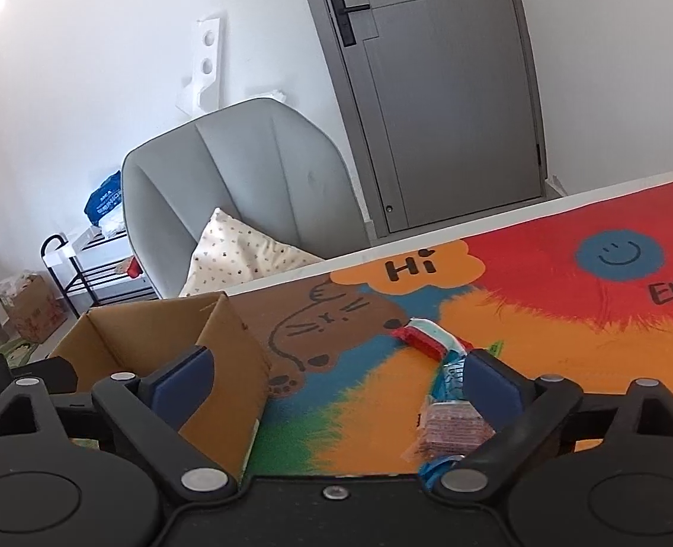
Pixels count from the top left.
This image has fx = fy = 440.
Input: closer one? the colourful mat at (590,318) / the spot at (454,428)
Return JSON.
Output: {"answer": "spot at (454,428)"}
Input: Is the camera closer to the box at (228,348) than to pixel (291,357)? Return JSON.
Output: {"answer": true}
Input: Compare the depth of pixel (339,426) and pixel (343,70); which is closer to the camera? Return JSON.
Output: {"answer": "pixel (339,426)"}
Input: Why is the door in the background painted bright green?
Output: It isn't green; the door is grey.
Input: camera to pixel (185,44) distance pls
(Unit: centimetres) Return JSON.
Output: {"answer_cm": 157.9}
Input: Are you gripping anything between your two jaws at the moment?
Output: No, my jaws are wide apart and nothing is gripped between them.
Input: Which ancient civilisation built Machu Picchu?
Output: The Inca
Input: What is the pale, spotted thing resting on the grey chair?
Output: It is a cushion with a small spotted pattern.
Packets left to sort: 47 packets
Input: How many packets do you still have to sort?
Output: I still have 47 packets to sort.
